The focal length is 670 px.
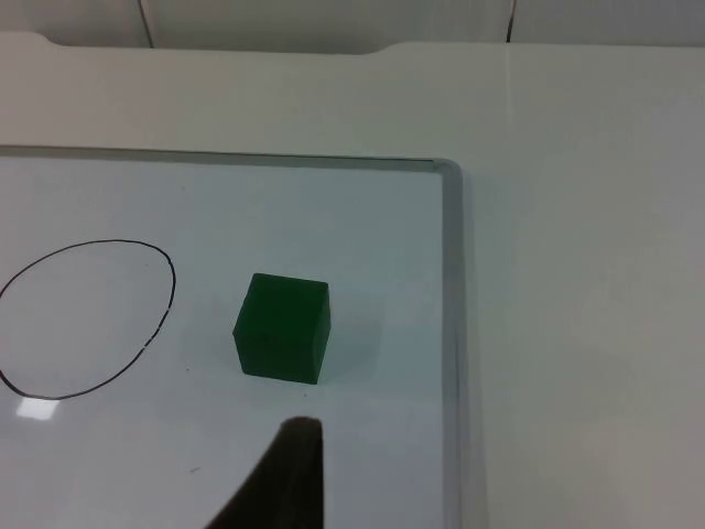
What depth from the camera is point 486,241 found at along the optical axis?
1.687 feet

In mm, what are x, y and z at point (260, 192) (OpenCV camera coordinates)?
(-75, -76, 558)

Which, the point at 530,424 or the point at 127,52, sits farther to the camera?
the point at 127,52

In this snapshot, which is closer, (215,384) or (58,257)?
(215,384)

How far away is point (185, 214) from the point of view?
54.2 cm

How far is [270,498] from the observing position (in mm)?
89

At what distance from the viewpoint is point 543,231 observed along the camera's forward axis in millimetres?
519

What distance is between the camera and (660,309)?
1.527ft

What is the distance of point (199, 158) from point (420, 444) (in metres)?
0.329

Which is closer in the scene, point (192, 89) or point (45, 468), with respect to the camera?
point (45, 468)

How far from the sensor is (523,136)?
60.1 cm

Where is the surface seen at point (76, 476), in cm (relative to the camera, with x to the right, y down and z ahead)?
(-16.0, 11.2, 39.4)

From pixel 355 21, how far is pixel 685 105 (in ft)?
1.114

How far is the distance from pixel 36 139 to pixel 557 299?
47.8 centimetres

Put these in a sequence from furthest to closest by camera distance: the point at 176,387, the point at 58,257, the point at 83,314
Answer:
the point at 58,257 > the point at 83,314 > the point at 176,387

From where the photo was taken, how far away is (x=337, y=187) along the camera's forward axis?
0.558m

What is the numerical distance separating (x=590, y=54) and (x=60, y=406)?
587 millimetres

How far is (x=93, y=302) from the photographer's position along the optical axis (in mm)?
483

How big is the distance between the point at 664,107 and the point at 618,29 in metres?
0.128

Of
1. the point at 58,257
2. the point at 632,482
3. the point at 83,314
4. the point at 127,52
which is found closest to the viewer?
the point at 632,482

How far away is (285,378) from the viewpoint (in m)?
0.429

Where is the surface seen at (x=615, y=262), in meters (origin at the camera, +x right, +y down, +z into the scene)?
(0.193, -0.015, 0.495)

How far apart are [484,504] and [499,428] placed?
0.050 meters
